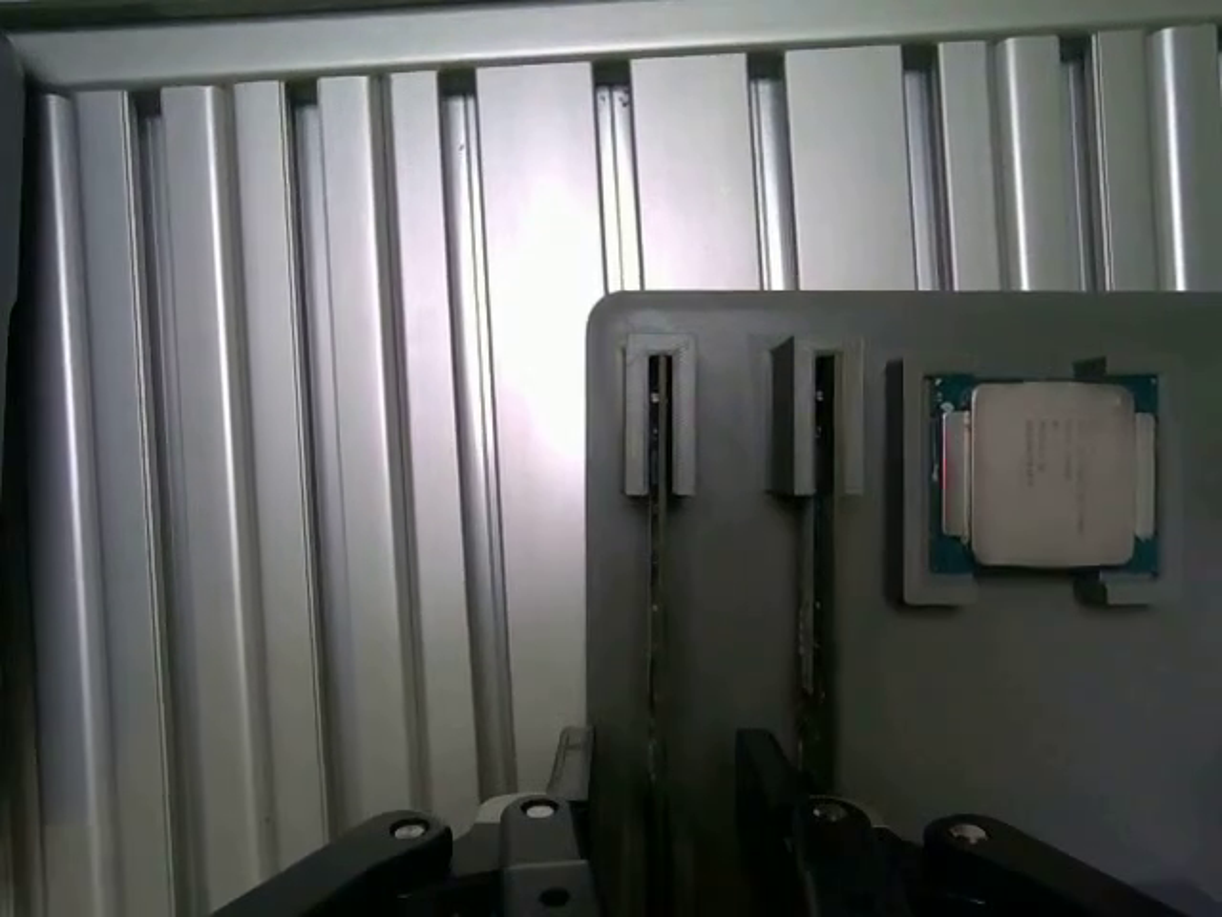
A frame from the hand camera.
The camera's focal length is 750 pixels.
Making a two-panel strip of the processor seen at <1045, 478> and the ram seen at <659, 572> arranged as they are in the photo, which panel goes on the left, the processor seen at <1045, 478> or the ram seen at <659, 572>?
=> The ram
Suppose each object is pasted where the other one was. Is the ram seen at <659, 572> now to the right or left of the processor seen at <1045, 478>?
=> Right
